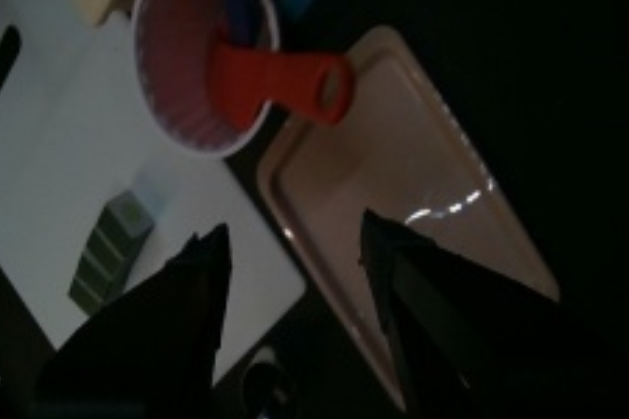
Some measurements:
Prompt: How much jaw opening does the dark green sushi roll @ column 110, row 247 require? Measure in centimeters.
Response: approx. 4.2 centimeters

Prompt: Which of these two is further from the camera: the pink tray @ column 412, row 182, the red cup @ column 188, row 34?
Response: the pink tray

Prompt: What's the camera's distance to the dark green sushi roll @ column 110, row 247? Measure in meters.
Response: approx. 0.410 meters

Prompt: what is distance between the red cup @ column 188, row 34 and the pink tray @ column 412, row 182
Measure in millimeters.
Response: approx. 188 millimeters

